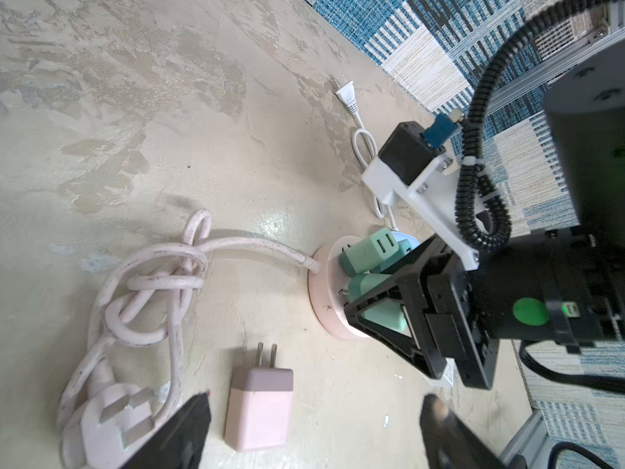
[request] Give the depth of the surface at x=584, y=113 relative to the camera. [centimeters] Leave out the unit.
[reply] 9.0
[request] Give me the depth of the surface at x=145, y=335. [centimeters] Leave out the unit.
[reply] 14.8
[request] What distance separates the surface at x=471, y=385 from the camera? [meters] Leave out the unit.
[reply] 0.149
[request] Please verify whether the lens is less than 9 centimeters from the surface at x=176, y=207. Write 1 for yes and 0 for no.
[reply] 0
